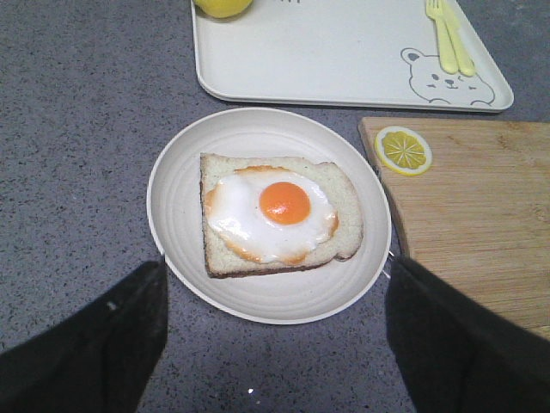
Can you confirm whether the plate @ <298, 297> is narrower than 13 inches?
1: Yes
2: No
1

For the plate @ <298, 297> to reach the location of the bread @ <224, 264>, what distances along the camera's left/right, up/down and forward/back are needed?
1: 2.1 inches to the left, 1.0 inches up, 0.4 inches back
2: 2.1 inches to the right, 1.0 inches up, 0.4 inches back
3: 2.1 inches to the right, 1.0 inches down, 0.4 inches back
4: 2.1 inches to the left, 1.0 inches down, 0.4 inches back
1

